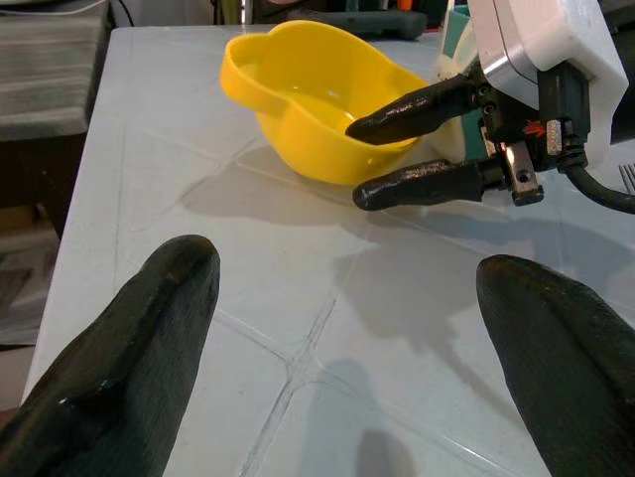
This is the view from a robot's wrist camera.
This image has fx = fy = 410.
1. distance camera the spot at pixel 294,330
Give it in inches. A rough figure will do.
7 inches from the camera.
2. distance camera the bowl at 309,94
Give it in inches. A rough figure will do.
11 inches from the camera.
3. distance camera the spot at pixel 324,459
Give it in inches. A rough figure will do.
5 inches from the camera.
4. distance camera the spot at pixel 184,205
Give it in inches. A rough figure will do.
9 inches from the camera.
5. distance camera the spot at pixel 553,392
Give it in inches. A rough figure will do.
3 inches from the camera.
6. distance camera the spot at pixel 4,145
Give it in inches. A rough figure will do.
13 inches from the camera.
